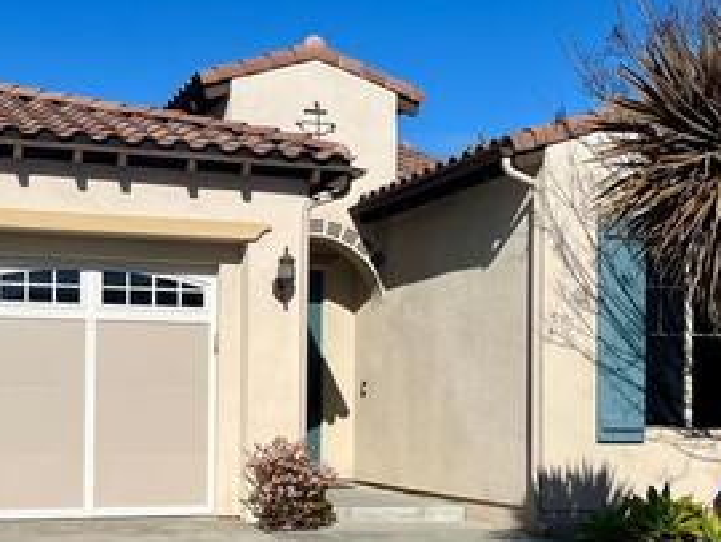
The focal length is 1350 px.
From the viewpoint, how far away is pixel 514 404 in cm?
1249

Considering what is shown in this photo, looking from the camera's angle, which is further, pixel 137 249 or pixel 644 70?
pixel 137 249

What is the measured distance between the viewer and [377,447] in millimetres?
15045

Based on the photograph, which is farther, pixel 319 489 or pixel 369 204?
pixel 369 204

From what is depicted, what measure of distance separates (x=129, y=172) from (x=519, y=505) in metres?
4.75

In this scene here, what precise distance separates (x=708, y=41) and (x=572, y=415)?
538 cm

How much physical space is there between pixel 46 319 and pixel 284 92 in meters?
5.07

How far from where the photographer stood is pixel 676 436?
1268 centimetres

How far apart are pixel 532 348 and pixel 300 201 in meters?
2.71

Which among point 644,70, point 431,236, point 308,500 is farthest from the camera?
point 431,236

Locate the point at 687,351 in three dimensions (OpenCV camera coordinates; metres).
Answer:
(3.09, 0.77, 12.90)

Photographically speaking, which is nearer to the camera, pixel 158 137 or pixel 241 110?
pixel 158 137

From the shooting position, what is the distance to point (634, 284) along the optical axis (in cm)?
1240

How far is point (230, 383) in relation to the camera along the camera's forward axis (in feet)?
42.6

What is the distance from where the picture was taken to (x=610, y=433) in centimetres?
1221

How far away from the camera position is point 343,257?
51.7ft

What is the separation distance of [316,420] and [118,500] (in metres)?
3.63

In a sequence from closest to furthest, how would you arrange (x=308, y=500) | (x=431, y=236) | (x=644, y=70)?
1. (x=644, y=70)
2. (x=308, y=500)
3. (x=431, y=236)

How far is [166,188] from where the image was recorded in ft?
41.8

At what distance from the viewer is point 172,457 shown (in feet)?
42.1

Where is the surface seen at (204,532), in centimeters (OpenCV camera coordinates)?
(-140, 234, 1184)

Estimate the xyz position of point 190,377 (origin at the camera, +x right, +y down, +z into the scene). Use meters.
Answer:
(-1.65, 1.04, 12.97)

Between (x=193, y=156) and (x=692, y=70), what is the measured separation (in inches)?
242
